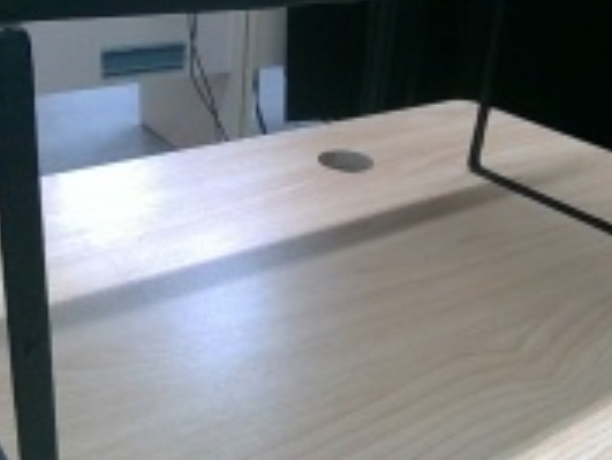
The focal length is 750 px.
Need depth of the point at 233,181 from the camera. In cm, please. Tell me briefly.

70.1 centimeters or so.

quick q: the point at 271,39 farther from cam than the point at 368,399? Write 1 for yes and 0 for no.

1

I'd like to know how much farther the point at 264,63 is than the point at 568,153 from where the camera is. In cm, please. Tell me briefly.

Estimated 124.5 centimeters.

